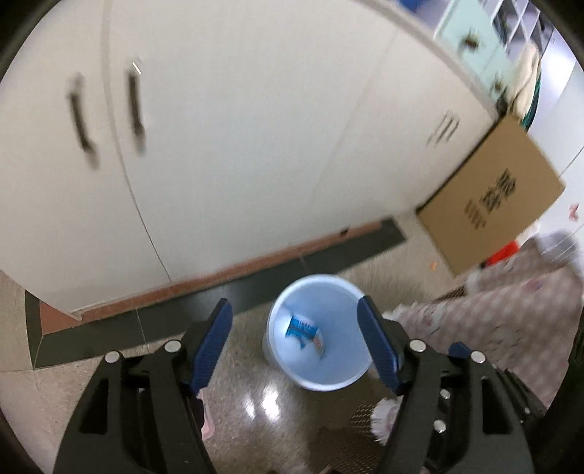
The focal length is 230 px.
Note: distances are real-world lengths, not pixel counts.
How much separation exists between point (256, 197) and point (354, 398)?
26.55 inches

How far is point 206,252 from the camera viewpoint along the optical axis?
1.837 ft

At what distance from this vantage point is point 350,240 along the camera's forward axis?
928 mm

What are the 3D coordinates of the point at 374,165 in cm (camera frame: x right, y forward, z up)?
(21.7, 55.2, 21.0)

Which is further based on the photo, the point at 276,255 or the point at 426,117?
the point at 276,255

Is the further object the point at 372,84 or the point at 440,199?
the point at 440,199

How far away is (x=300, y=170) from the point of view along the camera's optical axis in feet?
1.467

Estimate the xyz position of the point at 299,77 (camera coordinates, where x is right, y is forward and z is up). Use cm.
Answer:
(0.8, 25.1, 23.3)

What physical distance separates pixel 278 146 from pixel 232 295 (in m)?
0.483

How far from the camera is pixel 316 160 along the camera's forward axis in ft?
1.433

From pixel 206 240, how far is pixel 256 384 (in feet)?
1.388

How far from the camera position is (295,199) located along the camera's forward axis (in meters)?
0.538

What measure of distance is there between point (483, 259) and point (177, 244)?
4.315ft

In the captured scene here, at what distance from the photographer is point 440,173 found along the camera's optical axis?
82.4cm

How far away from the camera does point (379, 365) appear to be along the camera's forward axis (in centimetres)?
7.5

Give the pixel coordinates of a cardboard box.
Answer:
[493, 197]

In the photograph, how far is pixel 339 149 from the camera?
43.7cm

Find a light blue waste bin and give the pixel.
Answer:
(321, 379)
